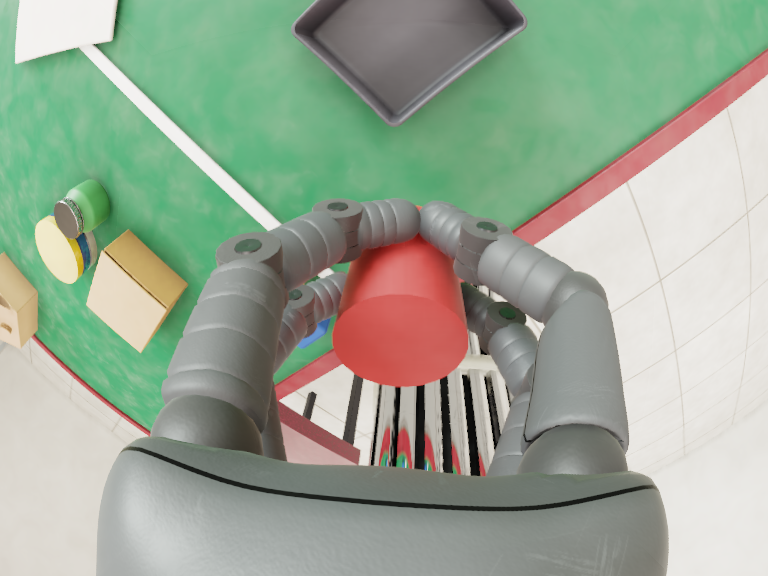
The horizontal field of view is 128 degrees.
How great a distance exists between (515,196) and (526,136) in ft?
0.191

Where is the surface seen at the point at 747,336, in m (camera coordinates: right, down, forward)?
(2.352, 0.314, 1.309)

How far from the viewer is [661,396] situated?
5.373ft

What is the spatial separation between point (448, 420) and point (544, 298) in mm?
455

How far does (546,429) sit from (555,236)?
123.7 centimetres

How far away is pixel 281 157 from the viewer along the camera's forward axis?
0.960ft

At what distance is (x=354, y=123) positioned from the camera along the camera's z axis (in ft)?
0.891

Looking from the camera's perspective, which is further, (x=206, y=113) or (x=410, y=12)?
(x=206, y=113)

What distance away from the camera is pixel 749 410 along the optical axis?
5.995 feet

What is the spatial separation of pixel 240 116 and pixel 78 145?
9.73 inches

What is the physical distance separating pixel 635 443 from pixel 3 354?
6.015 metres

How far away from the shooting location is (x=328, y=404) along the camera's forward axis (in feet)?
5.859

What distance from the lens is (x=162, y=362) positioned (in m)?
0.496

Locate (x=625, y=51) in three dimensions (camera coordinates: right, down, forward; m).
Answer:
(0.215, -0.210, 0.200)

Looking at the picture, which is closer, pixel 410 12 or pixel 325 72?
pixel 410 12

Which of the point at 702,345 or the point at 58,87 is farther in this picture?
the point at 702,345

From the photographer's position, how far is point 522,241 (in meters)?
0.092

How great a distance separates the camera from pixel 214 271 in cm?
7.4

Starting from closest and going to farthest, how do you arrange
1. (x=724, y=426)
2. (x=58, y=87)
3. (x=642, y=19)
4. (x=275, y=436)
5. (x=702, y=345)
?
(x=275, y=436) < (x=642, y=19) < (x=58, y=87) < (x=702, y=345) < (x=724, y=426)

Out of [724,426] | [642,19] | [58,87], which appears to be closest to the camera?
[642,19]

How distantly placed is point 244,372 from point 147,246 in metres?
0.418

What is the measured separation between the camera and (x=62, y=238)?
1.002 ft

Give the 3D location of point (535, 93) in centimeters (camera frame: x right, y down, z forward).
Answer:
(12.9, -16.5, 24.0)
